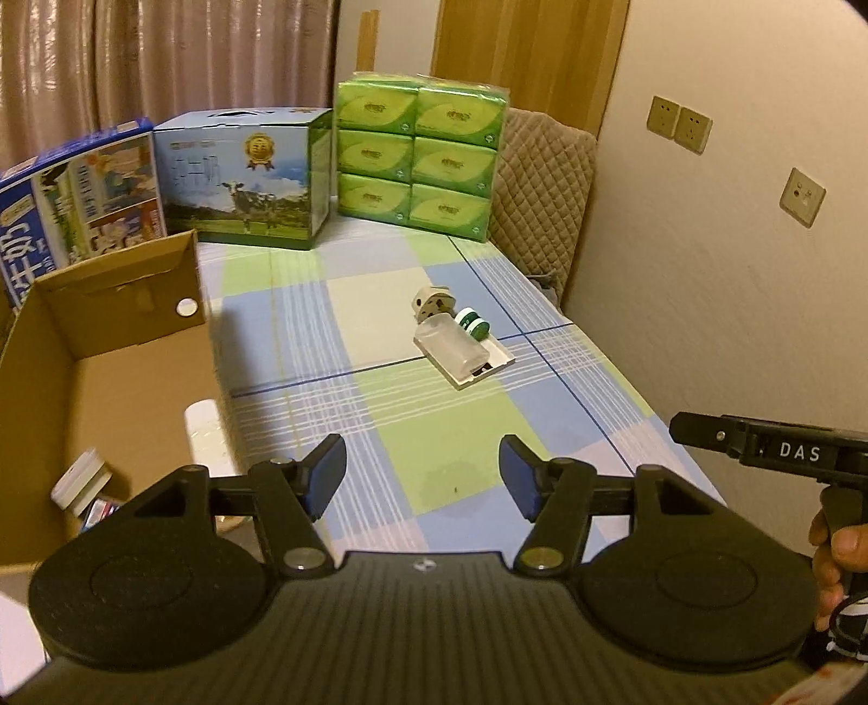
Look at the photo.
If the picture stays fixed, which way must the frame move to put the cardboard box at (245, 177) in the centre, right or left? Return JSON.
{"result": "left"}
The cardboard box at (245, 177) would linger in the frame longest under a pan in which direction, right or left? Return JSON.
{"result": "left"}
